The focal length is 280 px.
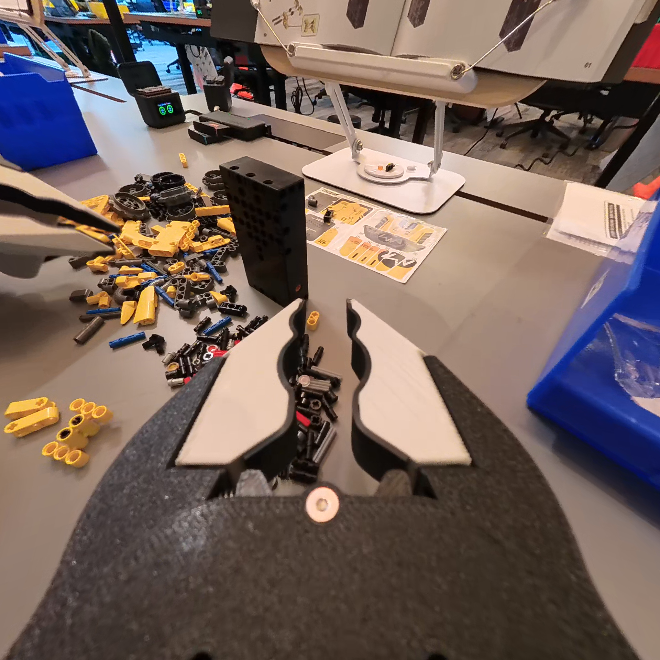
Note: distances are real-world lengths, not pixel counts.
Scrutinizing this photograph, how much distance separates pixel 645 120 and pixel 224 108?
1756mm

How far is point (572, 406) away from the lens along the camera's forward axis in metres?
0.148

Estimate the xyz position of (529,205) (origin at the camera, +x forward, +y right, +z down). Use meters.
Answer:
(0.395, 0.285, -0.178)

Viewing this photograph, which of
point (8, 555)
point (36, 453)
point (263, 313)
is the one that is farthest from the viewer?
point (263, 313)

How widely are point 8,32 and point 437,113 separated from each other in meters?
4.513

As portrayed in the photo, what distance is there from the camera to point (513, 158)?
8.421ft

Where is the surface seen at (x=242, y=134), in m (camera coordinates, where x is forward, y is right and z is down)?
(0.523, -0.166, -0.368)

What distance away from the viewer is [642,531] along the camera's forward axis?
14.7 cm

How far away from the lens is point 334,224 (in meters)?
0.343

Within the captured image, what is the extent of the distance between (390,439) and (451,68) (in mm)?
332

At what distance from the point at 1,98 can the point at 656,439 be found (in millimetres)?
700

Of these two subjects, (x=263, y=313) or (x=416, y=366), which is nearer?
(x=416, y=366)

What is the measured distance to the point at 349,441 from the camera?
17.3 cm

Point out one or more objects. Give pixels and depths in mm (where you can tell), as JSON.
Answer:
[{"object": "upright black block", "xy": [267, 232], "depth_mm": 195}, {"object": "small yellow connector", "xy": [313, 319]}, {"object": "blue bin", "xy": [607, 375], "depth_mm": 204}, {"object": "grey table", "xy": [482, 321], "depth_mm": 244}, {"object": "sticker sheet", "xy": [375, 235], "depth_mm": 328}, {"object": "white book stand", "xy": [385, 178], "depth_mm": 418}]

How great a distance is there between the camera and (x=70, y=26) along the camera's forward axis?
303.0cm

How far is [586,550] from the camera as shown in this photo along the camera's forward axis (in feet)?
0.463

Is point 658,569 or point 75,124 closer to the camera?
point 658,569

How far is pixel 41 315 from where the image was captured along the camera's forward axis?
231 mm
